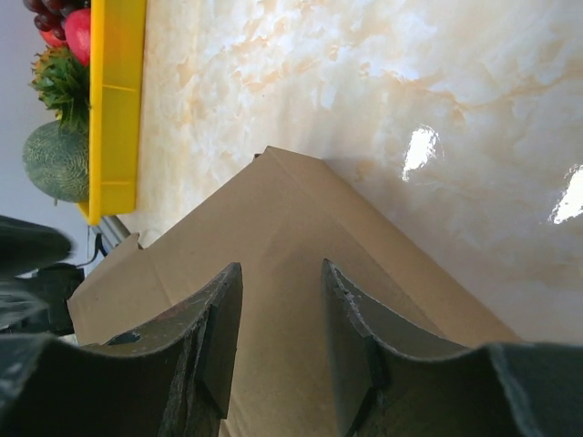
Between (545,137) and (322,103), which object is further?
(322,103)

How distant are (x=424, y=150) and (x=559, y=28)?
6.9cm

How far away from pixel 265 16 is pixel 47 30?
38.3 cm

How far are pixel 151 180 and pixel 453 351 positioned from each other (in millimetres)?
460

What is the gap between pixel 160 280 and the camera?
0.641 ft

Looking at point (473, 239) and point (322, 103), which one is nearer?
point (473, 239)

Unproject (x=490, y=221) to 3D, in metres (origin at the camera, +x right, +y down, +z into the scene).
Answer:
(0.090, 0.000, 0.160)

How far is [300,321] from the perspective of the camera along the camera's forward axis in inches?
5.86

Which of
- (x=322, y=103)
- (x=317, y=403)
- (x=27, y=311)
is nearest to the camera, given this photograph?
(x=317, y=403)

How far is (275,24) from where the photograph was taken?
262 mm

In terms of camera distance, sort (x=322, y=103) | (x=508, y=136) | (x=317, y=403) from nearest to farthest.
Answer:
1. (x=317, y=403)
2. (x=508, y=136)
3. (x=322, y=103)

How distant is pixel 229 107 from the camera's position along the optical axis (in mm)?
316

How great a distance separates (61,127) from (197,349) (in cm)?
50.9

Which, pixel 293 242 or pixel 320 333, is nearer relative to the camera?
pixel 320 333

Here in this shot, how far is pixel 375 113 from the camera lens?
0.662 ft

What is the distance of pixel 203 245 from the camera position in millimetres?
188

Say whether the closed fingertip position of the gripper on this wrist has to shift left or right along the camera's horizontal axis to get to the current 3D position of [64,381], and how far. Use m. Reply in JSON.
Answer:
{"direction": "left", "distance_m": 0.019}

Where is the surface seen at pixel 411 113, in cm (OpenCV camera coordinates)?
(6.2, -5.6, 18.5)

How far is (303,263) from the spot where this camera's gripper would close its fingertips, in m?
0.014

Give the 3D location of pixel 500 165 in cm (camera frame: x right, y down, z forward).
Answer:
(9.2, -2.5, 15.5)

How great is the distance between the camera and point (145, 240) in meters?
0.498

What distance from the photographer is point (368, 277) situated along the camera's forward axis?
5.70 inches

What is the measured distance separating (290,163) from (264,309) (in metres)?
0.080

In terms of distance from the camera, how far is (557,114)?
13.9 cm

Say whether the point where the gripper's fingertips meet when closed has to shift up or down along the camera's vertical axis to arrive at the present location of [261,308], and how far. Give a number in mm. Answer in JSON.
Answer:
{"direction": "down", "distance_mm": 18}

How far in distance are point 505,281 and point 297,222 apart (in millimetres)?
96

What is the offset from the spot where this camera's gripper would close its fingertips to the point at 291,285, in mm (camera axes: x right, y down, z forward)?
(4, 8, 9)
